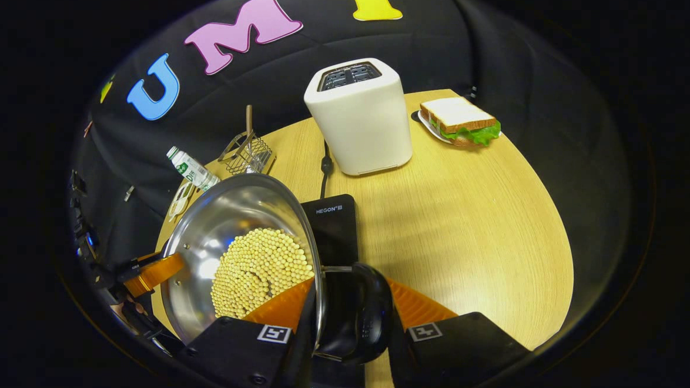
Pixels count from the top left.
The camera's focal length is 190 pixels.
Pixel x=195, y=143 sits 584 mm from the camera.
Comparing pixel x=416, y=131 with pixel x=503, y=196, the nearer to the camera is pixel x=503, y=196.
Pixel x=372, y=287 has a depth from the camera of 105 mm.
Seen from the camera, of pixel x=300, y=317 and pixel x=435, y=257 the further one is pixel x=435, y=257.
